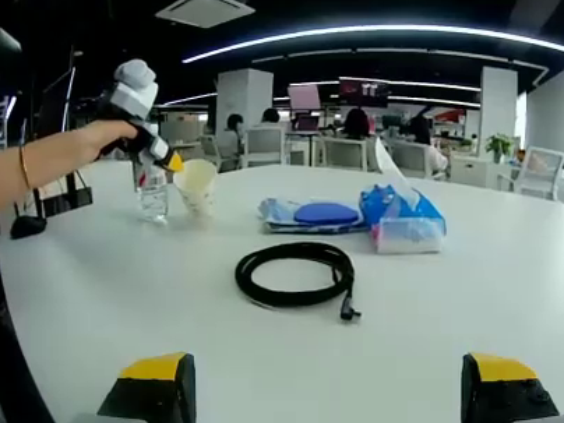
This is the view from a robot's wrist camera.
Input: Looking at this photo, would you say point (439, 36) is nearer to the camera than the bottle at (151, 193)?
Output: no
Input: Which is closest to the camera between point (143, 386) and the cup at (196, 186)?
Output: point (143, 386)
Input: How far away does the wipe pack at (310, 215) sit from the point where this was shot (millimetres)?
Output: 490 mm
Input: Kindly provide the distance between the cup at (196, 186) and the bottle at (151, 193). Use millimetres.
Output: 106 mm
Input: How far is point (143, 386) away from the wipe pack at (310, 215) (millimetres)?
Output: 428 mm
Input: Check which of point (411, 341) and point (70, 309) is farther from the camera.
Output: point (70, 309)
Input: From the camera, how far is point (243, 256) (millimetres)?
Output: 374 mm
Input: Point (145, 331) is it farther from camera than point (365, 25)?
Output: no
